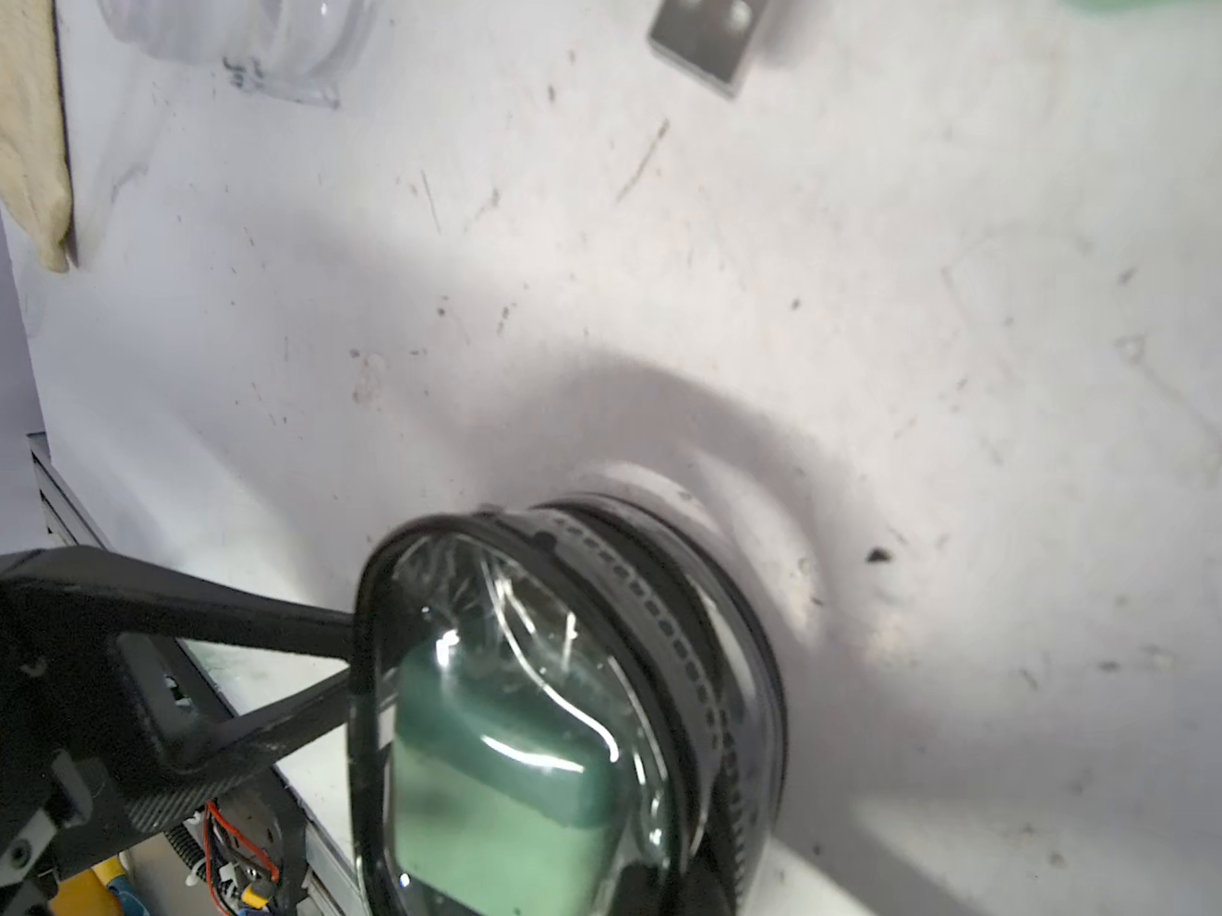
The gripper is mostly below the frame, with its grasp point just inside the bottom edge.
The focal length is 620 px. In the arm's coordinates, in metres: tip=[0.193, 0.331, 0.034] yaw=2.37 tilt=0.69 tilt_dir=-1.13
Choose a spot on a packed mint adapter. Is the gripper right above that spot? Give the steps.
Packed mint adapter: at (504, 797)
Where the gripper would land: (738, 818)
Offset right in the picture: about -0.023 m
Offset up in the picture: about 0.011 m
Picture right, in the arm's axes = (cos(yaw), sin(yaw)) = (cos(2.37), sin(2.37)) = (-0.717, 0.697)
Picture up, in the arm's axes = (-sin(yaw), cos(yaw)) = (-0.697, -0.717)
Move = offset right * picture right + offset up * picture up = -0.023 * (-0.717, 0.697) + 0.011 * (-0.697, -0.717) = (0.009, -0.024) m
New position = tip + move = (0.193, 0.331) + (0.009, -0.024) = (0.202, 0.307) m
Distance to move = sqrt(0.009^2 + (-0.024)^2) = 0.026 m
Lined up (within 0.02 m)? 0.026 >= 0.02, so no
